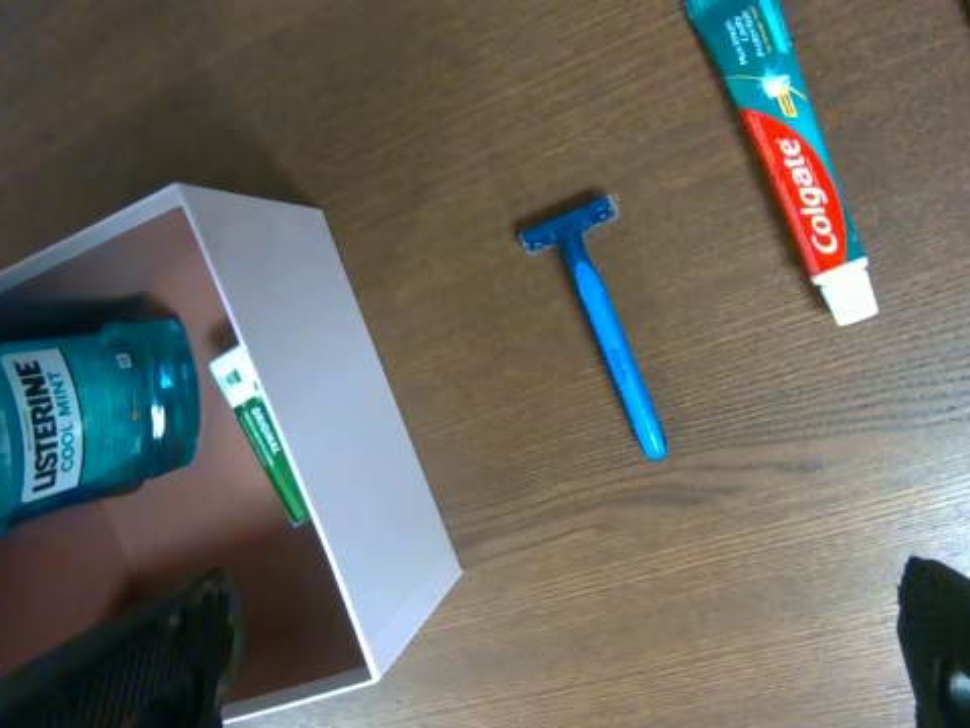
Given the gripper's current pointing direction, how far ahead of the fingertips is the part-packed container located at (376, 445)? Tell me briefly.
Close to 17.4 centimetres.
Is the part-packed container located at (376, 445) to your left, gripper-wise? Return a boolean.
true
